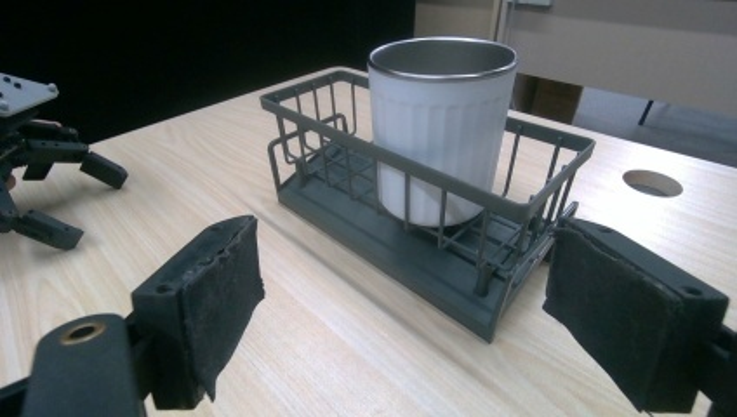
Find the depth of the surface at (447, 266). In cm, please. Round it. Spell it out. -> twenty-six centimetres
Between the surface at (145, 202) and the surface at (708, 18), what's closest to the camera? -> the surface at (145, 202)
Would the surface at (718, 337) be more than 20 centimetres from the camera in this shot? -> no
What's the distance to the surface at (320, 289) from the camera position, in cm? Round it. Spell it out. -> twenty-seven centimetres
